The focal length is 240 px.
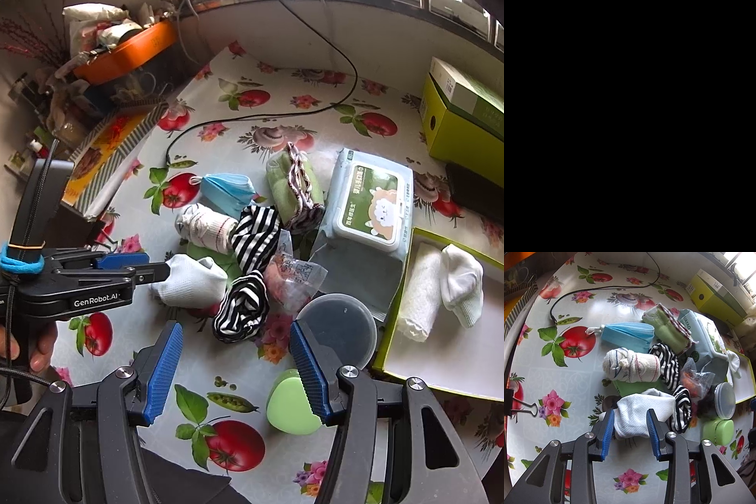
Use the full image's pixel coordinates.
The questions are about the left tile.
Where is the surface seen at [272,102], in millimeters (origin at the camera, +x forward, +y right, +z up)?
(395, 44, 287)

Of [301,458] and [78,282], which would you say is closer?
[78,282]

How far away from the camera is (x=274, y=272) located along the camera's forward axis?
232mm

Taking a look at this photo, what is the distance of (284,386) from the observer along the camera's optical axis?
0.163 metres

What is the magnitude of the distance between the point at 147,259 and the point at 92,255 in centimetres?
6.3

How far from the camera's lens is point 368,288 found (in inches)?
7.83

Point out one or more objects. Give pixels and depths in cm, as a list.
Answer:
- round lidded tub (339, 329): 17.4 cm
- green soap box (288, 407): 15.4 cm

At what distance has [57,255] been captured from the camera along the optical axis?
0.169 m

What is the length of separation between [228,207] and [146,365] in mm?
235

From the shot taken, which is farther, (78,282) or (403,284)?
(403,284)

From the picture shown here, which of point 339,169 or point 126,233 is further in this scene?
point 126,233

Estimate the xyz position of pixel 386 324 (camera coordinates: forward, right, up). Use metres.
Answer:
(0.206, 0.137, -0.071)

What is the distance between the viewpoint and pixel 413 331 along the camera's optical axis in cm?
18.0

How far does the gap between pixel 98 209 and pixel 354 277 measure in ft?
1.508

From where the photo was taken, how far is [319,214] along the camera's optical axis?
0.811 ft

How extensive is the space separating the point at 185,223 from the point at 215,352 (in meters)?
0.149

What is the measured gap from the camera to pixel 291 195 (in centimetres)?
25.6

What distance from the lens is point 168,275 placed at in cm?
22.5
